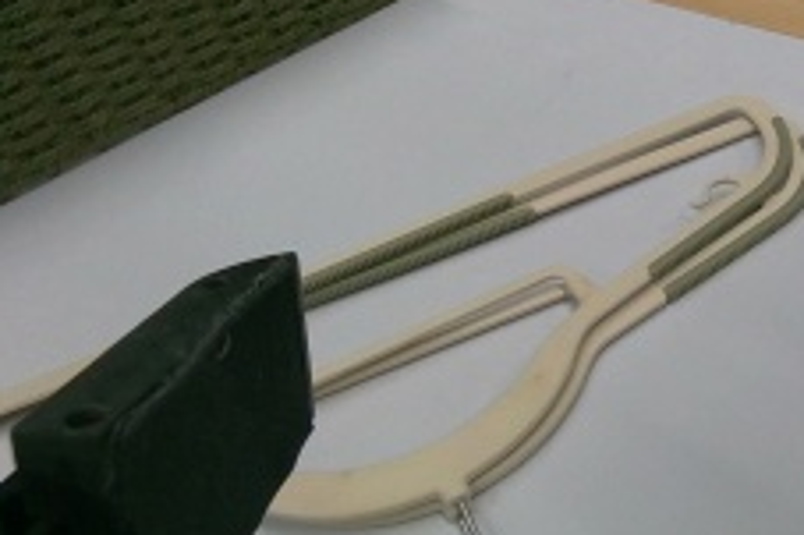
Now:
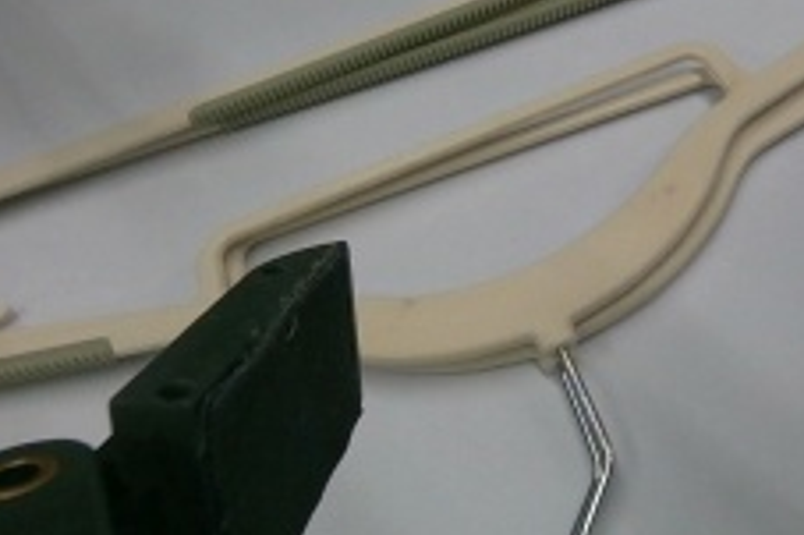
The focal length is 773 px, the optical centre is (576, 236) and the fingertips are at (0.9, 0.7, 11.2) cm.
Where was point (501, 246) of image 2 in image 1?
[416, 426]
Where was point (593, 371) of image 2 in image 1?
[484, 517]
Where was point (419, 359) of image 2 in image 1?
[354, 516]
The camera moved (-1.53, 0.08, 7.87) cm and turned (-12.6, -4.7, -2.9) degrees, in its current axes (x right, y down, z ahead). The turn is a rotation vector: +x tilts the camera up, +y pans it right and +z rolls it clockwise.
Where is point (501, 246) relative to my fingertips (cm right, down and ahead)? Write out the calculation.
Match in image 1: (416, 426)
Lens distortion: small
Without the rotation = (416, 426) rotated by (12.6, 4.7, 2.9) degrees = (480, 245)
Shift in x = 480 - 501 = -21 px
Pixels from centre = 480 - 576 = -96 px
Depth = (focal length × move right - pixels from centre × move ahead) / shift = (773 × (-1.53) - (-96) × 7.87) / (-21) = (-1182.69 - (-755.52)) / (-21) = -427.17 / (-21) = 20.3 cm
Right of the camera = (x - centre x) × depth / focal length = (501 - 576) × 20.3 / 773 = -2.0 cm
Down from the camera = (y - centre y) × depth / focal length = (246 - 236) × 20.3 / 773 = 0.3 cm
From the fingertips = (right, down, depth) - fingertips = (-2.0, 0.3, 20.3) - (0.9, 0.7, 11.2) = (-2.9, -0.4, 9.1) cm
Between the fingers? no
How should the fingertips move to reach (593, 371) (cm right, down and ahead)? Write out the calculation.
Match in image 1: (484, 517)
Lens distortion: small
Without the rotation = (484, 517) rotated by (12.6, 4.7, 2.9) degrees = (542, 332)
Shift in x = 542 - 593 = -51 px
Pixels from centre = 542 - 576 = -34 px
Depth = (focal length × move right - pixels from centre × move ahead) / shift = (773 × (-1.53) - (-34) × 7.87) / (-51) = (-1182.69 - (-267.58)) / (-51) = -915.11 / (-51) = 17.9 cm
Right of the camera = (x - centre x) × depth / focal length = (593 - 576) × 17.9 / 773 = 0.4 cm
Down from the camera = (y - centre y) × depth / focal length = (371 - 236) × 17.9 / 773 = 3.1 cm
From the fingertips = (right, down, depth) - fingertips = (0.4, 3.1, 17.9) - (0.9, 0.7, 11.2) = (-0.5, 2.4, 6.7) cm
Between the fingers? no
